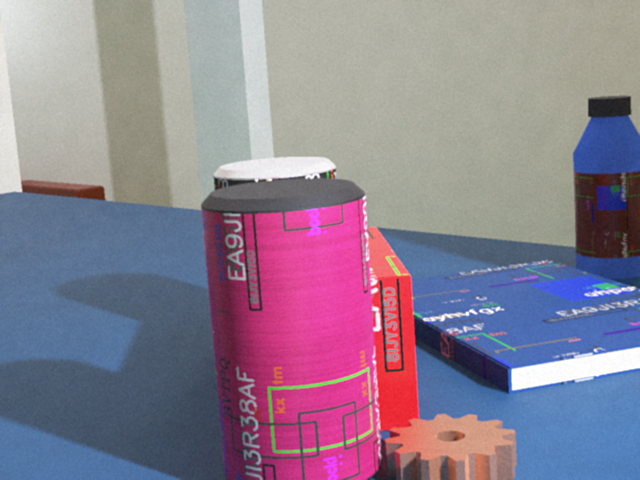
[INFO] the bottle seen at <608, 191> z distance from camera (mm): 749
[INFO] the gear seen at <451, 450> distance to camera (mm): 423
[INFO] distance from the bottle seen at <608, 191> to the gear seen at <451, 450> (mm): 378
